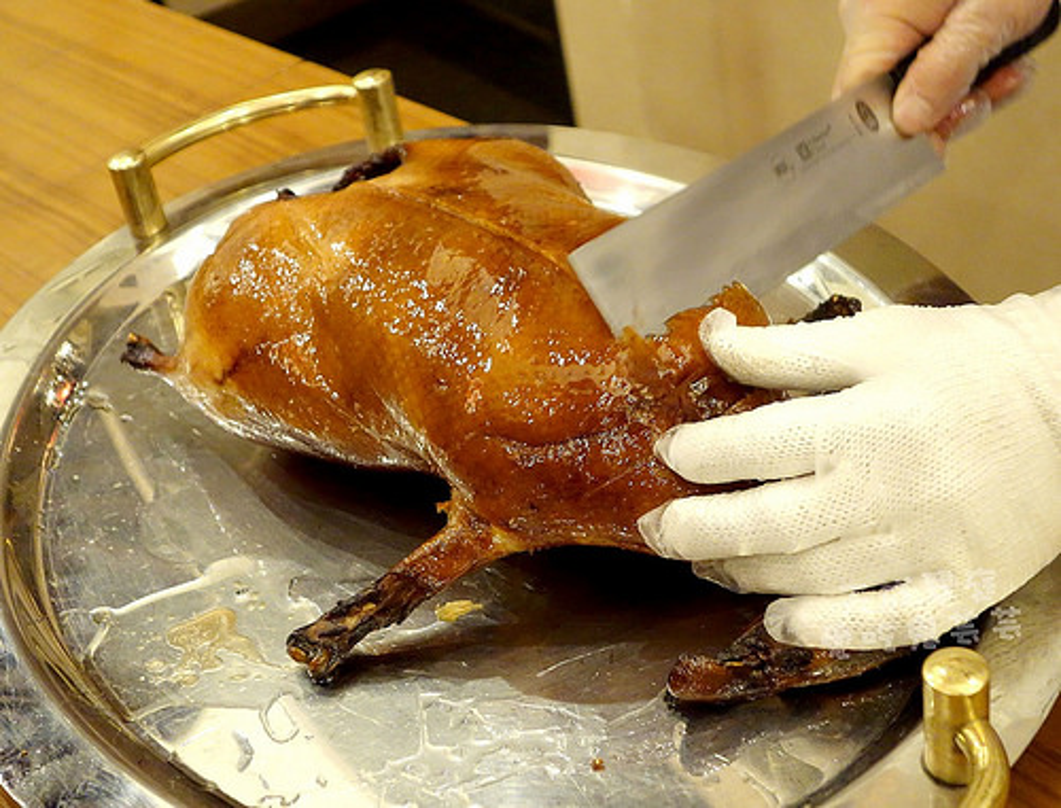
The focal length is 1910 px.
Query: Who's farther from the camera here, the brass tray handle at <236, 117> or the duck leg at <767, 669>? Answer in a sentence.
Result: When the brass tray handle at <236, 117> and the duck leg at <767, 669> are compared by camera distance, the farther is the brass tray handle.
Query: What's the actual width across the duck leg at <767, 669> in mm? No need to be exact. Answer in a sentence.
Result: In reality, the duck leg at <767, 669> is 23 millimeters wide.
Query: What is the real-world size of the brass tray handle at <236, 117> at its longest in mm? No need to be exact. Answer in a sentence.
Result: At its longest, the brass tray handle at <236, 117> measures roughly 130 millimeters.
